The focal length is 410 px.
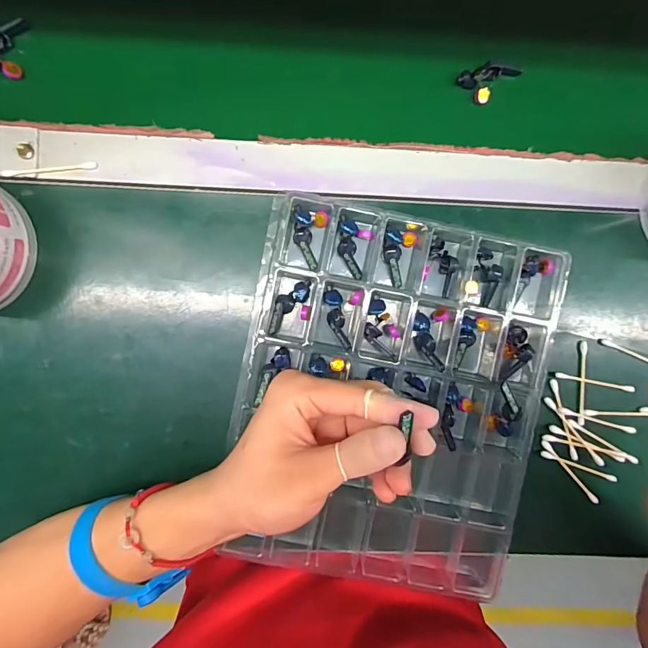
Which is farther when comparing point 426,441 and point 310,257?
point 310,257

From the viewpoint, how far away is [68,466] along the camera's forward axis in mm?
325

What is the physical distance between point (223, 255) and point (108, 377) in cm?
13.5

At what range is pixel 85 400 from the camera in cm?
32.9

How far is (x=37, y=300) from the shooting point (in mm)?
329

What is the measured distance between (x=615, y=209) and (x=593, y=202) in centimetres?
1.8

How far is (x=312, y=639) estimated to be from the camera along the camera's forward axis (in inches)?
11.71

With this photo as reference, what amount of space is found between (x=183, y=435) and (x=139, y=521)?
8.8 centimetres

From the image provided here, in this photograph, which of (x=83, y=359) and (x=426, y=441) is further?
(x=83, y=359)

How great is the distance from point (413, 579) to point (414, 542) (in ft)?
0.096

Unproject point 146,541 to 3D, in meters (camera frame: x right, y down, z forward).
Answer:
(-0.107, 0.131, 0.246)

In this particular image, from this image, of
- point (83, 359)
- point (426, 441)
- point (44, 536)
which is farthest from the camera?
point (83, 359)

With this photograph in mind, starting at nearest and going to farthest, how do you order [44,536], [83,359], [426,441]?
[426,441]
[44,536]
[83,359]

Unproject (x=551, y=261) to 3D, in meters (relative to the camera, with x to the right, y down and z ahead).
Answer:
(0.184, -0.051, 0.331)

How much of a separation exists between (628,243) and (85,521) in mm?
464

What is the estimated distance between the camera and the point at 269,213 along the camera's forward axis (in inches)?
13.06

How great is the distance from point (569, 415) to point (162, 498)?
0.323 m

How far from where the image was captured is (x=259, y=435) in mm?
230

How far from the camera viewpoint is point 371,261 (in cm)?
32.9

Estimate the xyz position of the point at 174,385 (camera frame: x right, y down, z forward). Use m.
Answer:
(-0.122, 0.050, 0.333)

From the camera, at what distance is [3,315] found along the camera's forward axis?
32.7 centimetres

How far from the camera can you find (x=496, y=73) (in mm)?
341

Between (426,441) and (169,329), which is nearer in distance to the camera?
(426,441)
